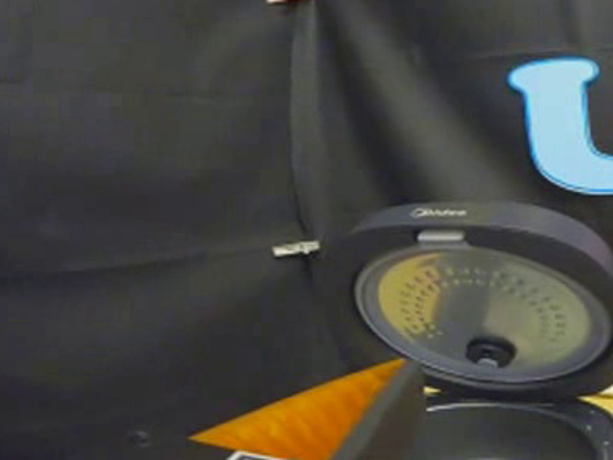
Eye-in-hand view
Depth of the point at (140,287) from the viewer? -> roughly 100.7 cm
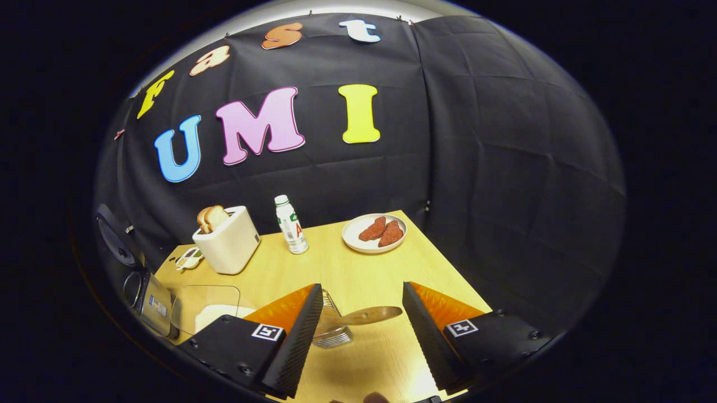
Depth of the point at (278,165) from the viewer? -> roughly 67.0 cm
